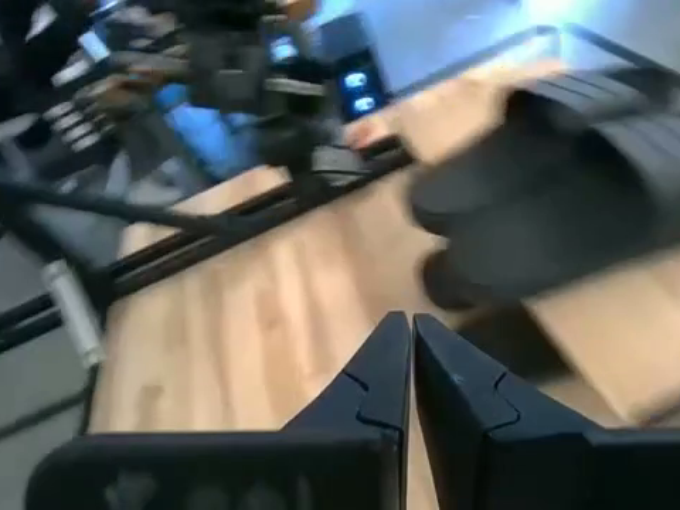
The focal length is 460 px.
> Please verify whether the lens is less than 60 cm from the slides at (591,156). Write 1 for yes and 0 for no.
1
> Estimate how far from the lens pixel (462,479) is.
Approx. 7.0 cm.
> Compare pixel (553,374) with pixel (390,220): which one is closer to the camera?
Pixel (553,374).
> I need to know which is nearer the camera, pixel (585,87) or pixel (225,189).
Pixel (585,87).
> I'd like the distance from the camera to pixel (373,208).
Approx. 69.2 cm.
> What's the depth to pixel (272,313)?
Approx. 62.3 cm.
